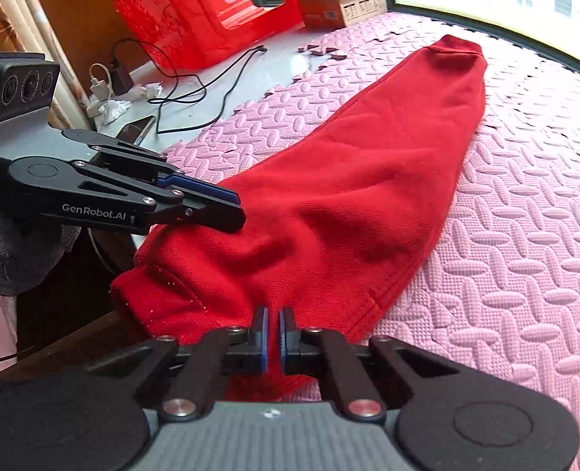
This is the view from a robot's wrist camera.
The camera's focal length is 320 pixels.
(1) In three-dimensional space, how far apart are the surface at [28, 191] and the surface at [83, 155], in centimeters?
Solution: Around 6 centimeters.
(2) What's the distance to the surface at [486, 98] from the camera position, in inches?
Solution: The surface at [486, 98] sits about 13 inches away.
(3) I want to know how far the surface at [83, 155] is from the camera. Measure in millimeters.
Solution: I'd estimate 166 millimeters.
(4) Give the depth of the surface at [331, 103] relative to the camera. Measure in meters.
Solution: Around 0.38 meters.
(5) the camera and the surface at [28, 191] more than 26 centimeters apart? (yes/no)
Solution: no
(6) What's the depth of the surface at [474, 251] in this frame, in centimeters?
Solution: About 21 centimeters from the camera.
